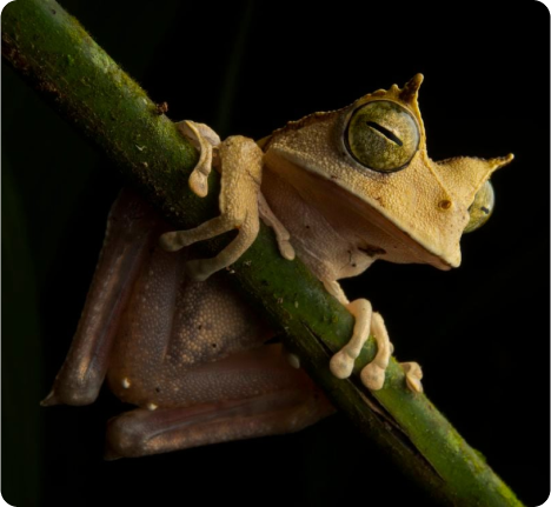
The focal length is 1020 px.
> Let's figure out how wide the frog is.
I'd put it at 3.2 centimetres.
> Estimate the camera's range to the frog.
Roughly 9.8 centimetres.
